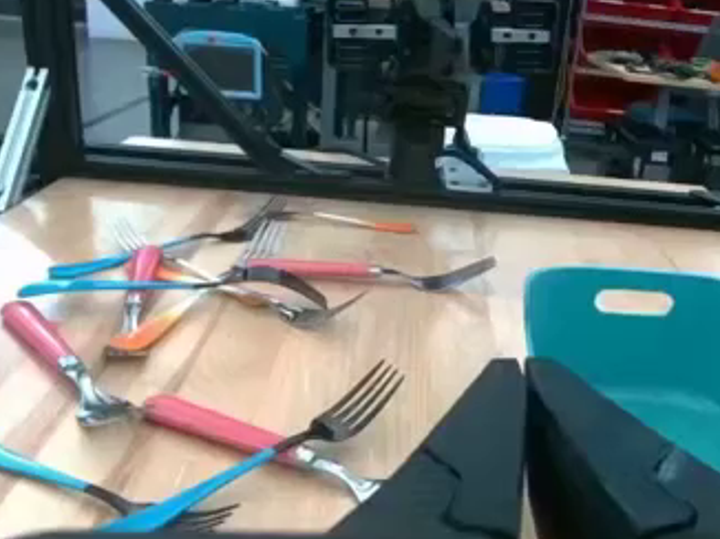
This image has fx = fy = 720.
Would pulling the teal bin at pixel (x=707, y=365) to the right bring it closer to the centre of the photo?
No.
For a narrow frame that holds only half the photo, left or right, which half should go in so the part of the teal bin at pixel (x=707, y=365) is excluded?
Left.
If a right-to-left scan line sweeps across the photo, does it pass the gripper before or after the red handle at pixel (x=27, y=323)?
Before.
